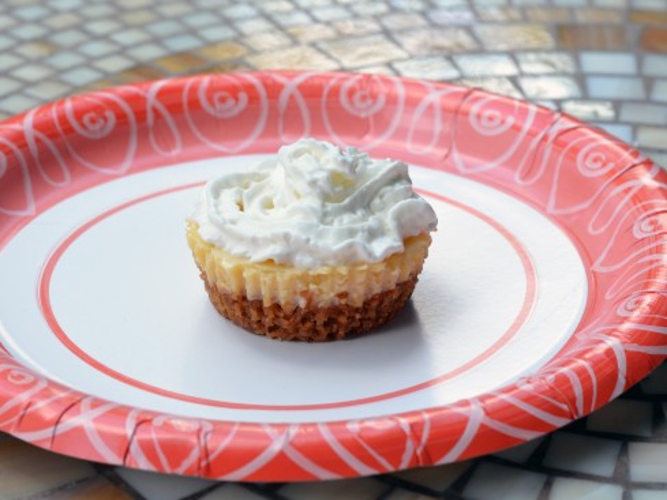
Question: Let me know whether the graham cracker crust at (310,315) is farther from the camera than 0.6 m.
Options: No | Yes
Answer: No

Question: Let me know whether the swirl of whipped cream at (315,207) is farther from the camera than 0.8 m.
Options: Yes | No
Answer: No

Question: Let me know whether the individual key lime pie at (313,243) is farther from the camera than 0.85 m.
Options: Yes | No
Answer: No

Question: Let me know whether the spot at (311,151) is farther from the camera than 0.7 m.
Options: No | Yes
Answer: No

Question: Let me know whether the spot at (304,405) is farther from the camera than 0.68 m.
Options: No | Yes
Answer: No

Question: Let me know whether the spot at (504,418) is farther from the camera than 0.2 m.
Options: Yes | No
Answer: Yes

